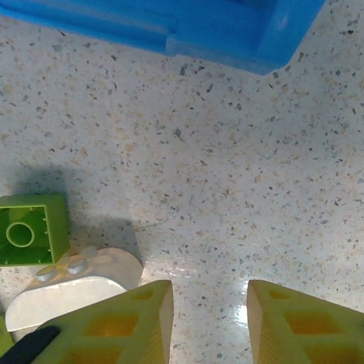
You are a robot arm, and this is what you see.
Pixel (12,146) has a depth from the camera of 0.162 meters.
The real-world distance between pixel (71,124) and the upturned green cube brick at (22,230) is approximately 0.060 meters.
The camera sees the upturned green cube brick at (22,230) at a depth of 0.155 meters.
